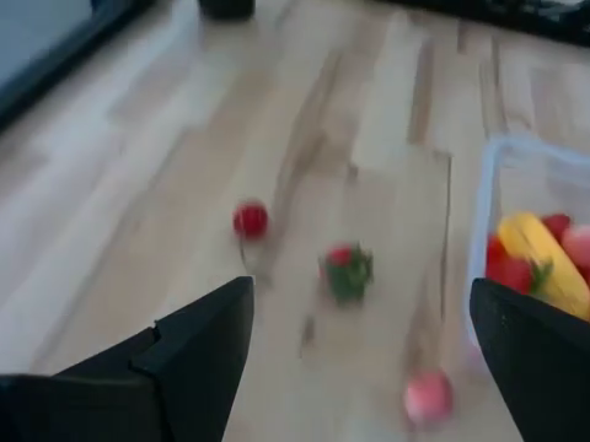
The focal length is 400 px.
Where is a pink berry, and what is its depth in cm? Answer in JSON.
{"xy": [583, 240], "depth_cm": 25.9}
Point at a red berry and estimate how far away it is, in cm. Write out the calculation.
Location: (248, 220)
Edge pixels: (250, 201), (250, 238)
Apparent size = 238 - 201 = 37 px
Real size ≈ 2.6 cm
Depth = focal length × real size / apparent size = 400 × 2.6 / 37 = 28.1 cm
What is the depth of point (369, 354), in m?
0.244
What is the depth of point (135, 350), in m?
0.065
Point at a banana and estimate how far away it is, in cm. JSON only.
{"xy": [525, 237], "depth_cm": 26.4}
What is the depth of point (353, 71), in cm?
42.3
